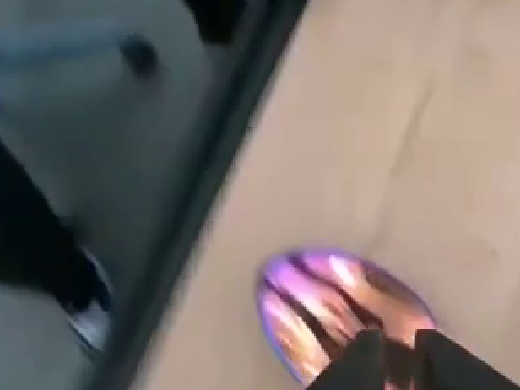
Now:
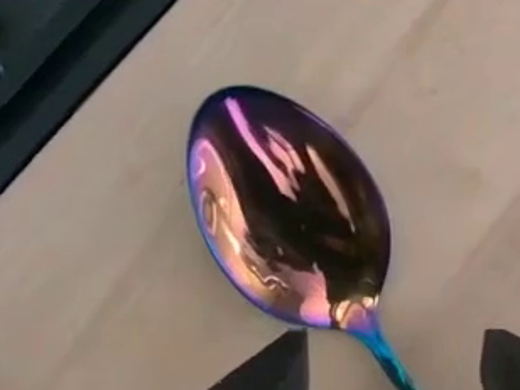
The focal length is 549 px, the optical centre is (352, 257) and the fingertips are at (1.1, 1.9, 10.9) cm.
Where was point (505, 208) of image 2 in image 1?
out of view
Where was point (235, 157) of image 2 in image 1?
[295, 308]
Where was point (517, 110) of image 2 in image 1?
[503, 182]
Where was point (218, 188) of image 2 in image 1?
[289, 334]
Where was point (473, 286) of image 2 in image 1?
out of view
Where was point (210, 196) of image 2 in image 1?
[285, 342]
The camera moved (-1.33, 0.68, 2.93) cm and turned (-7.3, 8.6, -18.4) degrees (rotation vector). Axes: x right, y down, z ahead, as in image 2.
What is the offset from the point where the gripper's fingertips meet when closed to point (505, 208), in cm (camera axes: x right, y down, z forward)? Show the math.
Same point in image 1: out of view, so can't triangulate
Depth ≈ 15.1 cm
Right of the camera = (x - centre x) · depth / focal length = (505 - 352) · 15.1 / 549 = 4.2 cm
Down from the camera = (y - centre y) · depth / focal length = (208 - 257) · 15.1 / 549 = -1.3 cm
From the fingertips = (right, down, depth) - fingertips = (4.2, -1.3, 15.1) - (1.1, 1.9, 10.9) = (3.1, -3.2, 4.2) cm
If I closed now, would that point be between the fingertips? no
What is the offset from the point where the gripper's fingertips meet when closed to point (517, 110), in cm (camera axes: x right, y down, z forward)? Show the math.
Same point in image 1: (503, 182)
Lens distortion: small
With the camera's turn undone = (503, 182) rotated by (7.3, -8.6, 18.4) degrees = (447, 152)
Disparity in x = 447 - 517 = -70 px
Pixels from centre = 447 - 352 = 95 px
Depth = (focal length · move right - pixels from centre · move ahead) / disparity = (549 · (-1.33) - 95 · 2.93) / (-70) = (-730.17 - 278.35) / (-70) = -1008.52 / (-70) = 14.4 cm
Right of the camera = (x - centre x) · depth / focal length = (517 - 352) · 14.4 / 549 = 4.3 cm
Down from the camera = (y - centre y) · depth / focal length = (110 - 257) · 14.4 / 549 = -3.9 cm
From the fingertips = (right, down, depth) - fingertips = (4.3, -3.9, 14.4) - (1.1, 1.9, 10.9) = (3.2, -5.8, 3.5) cm
If I closed now, would that point be between the fingertips? no
